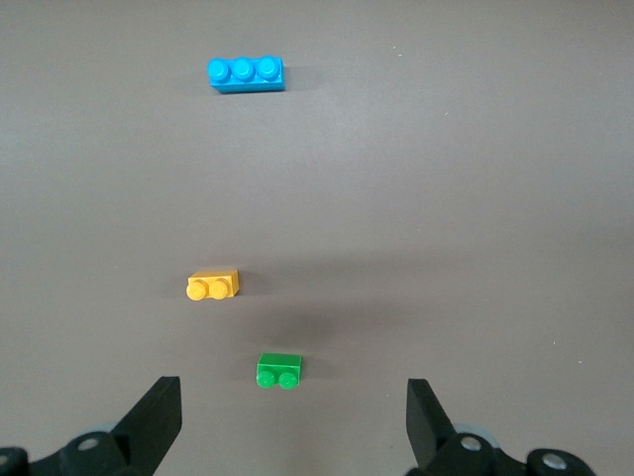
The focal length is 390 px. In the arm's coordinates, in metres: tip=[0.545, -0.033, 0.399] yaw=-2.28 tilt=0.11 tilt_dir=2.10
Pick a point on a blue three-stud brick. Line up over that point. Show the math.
Blue three-stud brick: at (241, 74)
Spot straight below the gripper: (322, 233)
Error right in the image: about -0.099 m
Error up in the image: about 0.213 m
Image right, in the arm's axes = (cos(yaw), sin(yaw)) = (cos(-2.28), sin(-2.28)) = (-0.651, -0.759)
Image up, in the arm's axes = (-sin(yaw), cos(yaw)) = (0.759, -0.651)
Move = error right * image right + error up * image up = -0.099 * (-0.651, -0.759) + 0.213 * (0.759, -0.651) = (0.226, -0.064) m
New position = tip + move = (0.545, -0.033) + (0.226, -0.064) = (0.771, -0.097) m
Length of the move = sqrt(0.226^2 + (-0.064)^2) = 0.235 m
Lined up already (within 0.02 m)? 0.235 >= 0.02, so no
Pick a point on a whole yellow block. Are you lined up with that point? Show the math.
Whole yellow block: at (205, 285)
Spot straight below the gripper: (322, 233)
Error right in the image: about -0.162 m
Error up in the image: about -0.063 m
Image right, in the arm's axes = (cos(yaw), sin(yaw)) = (cos(-2.28), sin(-2.28)) = (-0.651, -0.759)
Image up, in the arm's axes = (-sin(yaw), cos(yaw)) = (0.759, -0.651)
Move = error right * image right + error up * image up = -0.162 * (-0.651, -0.759) + (-0.063) * (0.759, -0.651) = (0.058, 0.164) m
New position = tip + move = (0.545, -0.033) + (0.058, 0.164) = (0.603, 0.131) m
Length of the move = sqrt(0.058^2 + 0.164^2) = 0.174 m
Lined up (within 0.02 m)? 0.174 >= 0.02, so no
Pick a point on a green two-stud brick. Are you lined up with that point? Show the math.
Green two-stud brick: at (280, 369)
Spot straight below the gripper: (322, 233)
Error right in the image: about -0.065 m
Error up in the image: about -0.195 m
Image right, in the arm's axes = (cos(yaw), sin(yaw)) = (cos(-2.28), sin(-2.28)) = (-0.651, -0.759)
Image up, in the arm's axes = (-sin(yaw), cos(yaw)) = (0.759, -0.651)
Move = error right * image right + error up * image up = -0.065 * (-0.651, -0.759) + (-0.195) * (0.759, -0.651) = (-0.106, 0.176) m
New position = tip + move = (0.545, -0.033) + (-0.106, 0.176) = (0.439, 0.143) m
Length of the move = sqrt((-0.106)^2 + 0.176^2) = 0.205 m
Lined up (within 0.02 m)? 0.205 >= 0.02, so no
